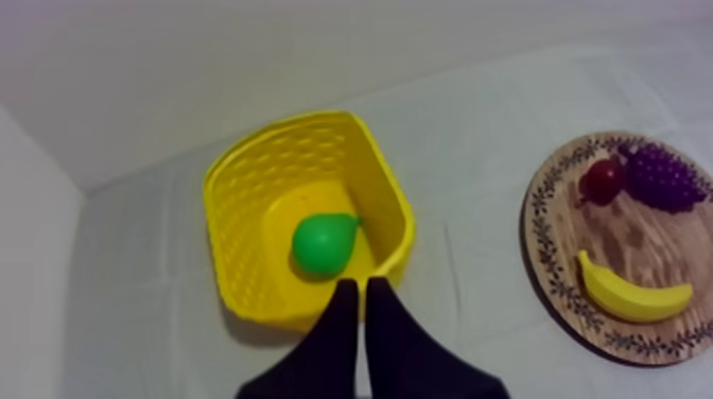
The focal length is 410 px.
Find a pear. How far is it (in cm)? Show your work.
Pixel: (324, 241)
Opposite edges: (325, 213), (325, 278)
Apparent size = 278 − 213 = 65 px
Actual size ≈ 7.3 cm
Distance from the camera = focal length × actual size ÷ apparent size = 410 × 7.3 ÷ 65 = 46.0 cm
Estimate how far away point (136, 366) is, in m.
0.44
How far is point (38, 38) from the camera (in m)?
0.41
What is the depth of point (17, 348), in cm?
38.6
